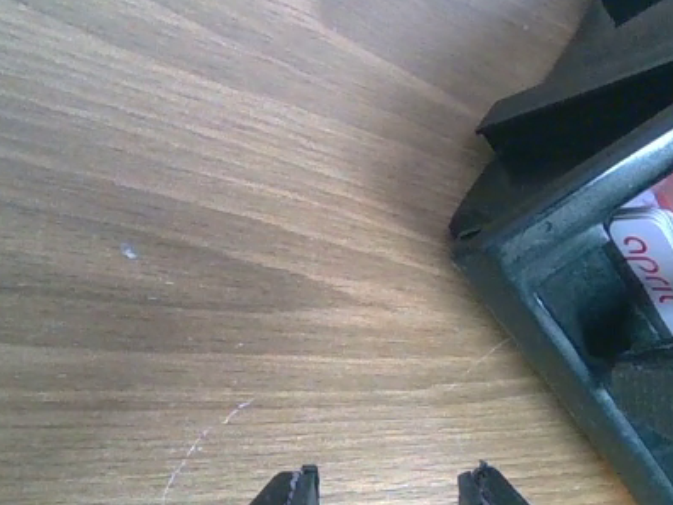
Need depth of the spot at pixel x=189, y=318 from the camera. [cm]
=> about 12.1 cm
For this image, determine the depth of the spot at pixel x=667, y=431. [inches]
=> about 5.1 in
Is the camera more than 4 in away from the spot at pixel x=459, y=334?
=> yes
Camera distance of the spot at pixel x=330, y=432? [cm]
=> about 13.6 cm
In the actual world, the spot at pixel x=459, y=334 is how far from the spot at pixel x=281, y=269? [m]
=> about 0.053 m
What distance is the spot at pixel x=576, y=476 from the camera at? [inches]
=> about 7.3 in
